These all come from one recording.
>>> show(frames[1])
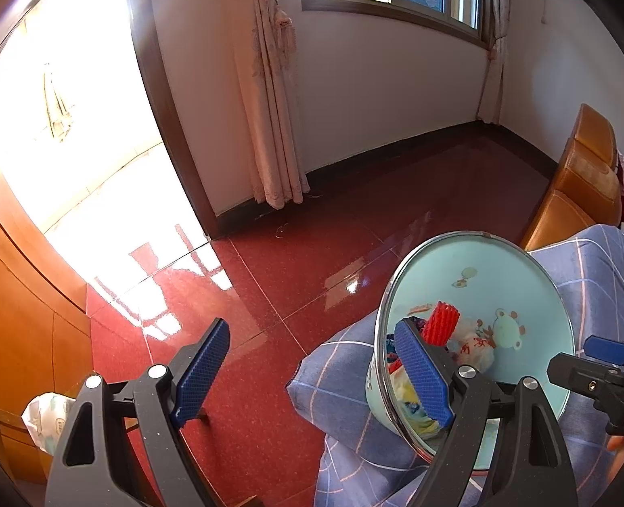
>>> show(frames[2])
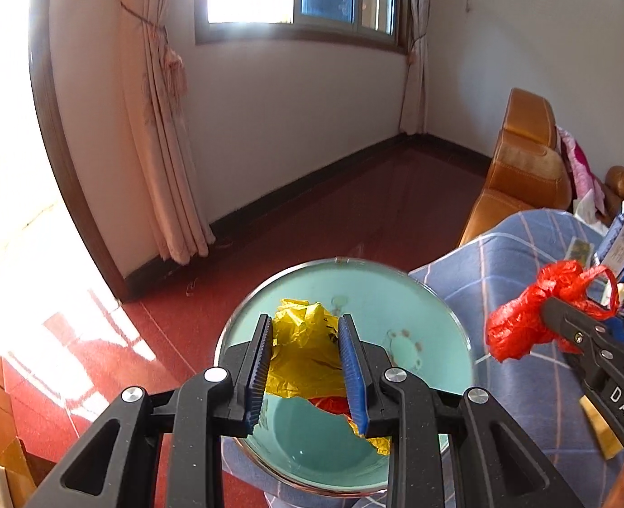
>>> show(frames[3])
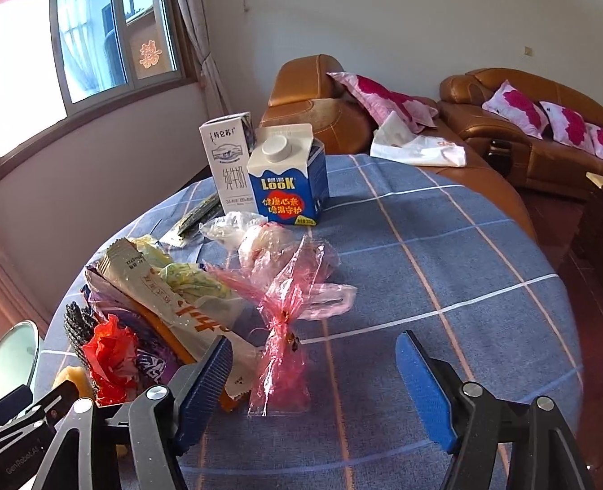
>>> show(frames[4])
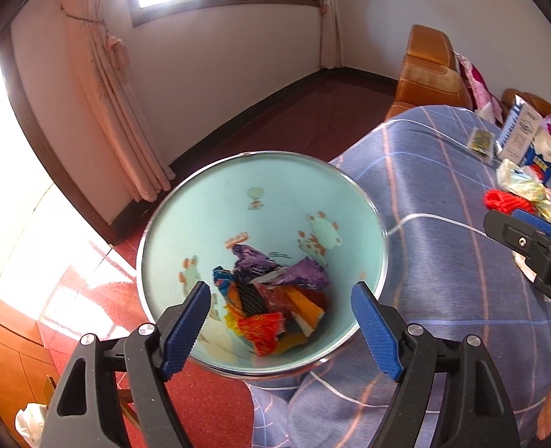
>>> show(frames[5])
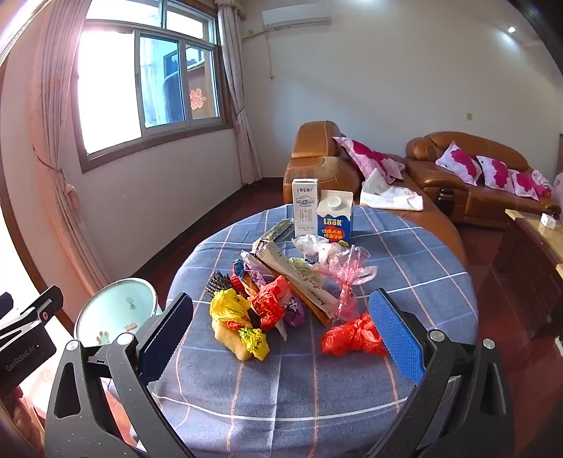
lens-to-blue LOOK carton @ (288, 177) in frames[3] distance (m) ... 0.293
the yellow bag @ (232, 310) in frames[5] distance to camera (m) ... 0.253
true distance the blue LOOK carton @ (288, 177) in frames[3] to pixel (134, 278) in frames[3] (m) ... 0.186
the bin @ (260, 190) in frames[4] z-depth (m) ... 0.285
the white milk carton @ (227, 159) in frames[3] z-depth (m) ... 0.313
